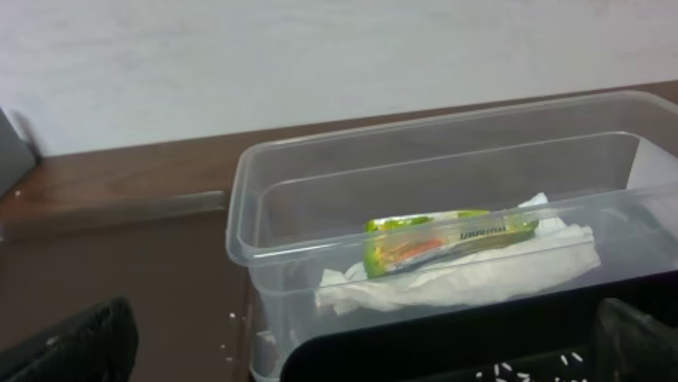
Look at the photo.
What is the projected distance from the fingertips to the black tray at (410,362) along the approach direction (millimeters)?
127
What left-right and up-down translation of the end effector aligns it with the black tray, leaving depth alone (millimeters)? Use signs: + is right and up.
(30, -144)
